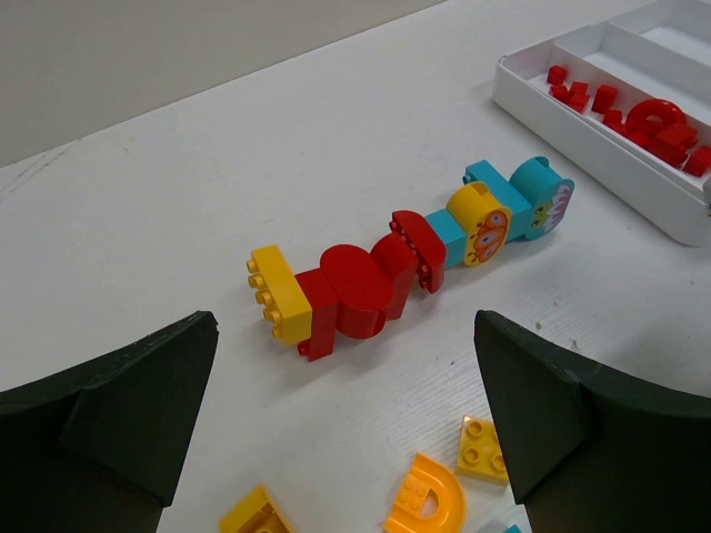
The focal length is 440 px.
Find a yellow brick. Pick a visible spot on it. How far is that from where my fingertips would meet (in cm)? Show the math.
Where the fingertips would meet: at (341, 320), depth: about 14.9 cm
Yellow brick: at (284, 302), depth: about 27.2 cm
Forward = object depth - fingertip depth = 27.2 - 14.9 = 12.3 cm
Right of the fingertips: about -4.0 cm
Down from the fingertips: about 0.2 cm
Distance = sqrt(forward^2 + right^2 + down^2) = sqrt(12.3^2 + (-4.0)^2 + 0.2^2) = 12.9 cm
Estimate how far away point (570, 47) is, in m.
0.489
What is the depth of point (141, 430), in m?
0.102
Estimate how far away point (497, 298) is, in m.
0.336
